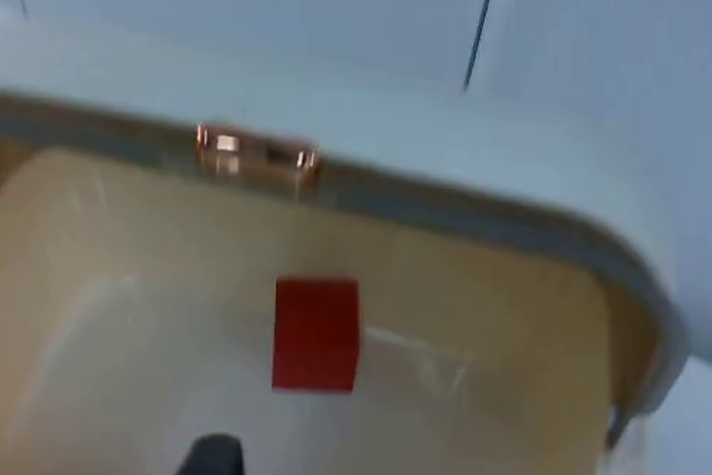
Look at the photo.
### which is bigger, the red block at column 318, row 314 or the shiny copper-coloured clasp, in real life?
the red block

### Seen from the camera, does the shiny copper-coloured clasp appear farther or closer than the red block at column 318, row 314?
closer

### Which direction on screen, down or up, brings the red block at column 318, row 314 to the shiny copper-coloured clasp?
up

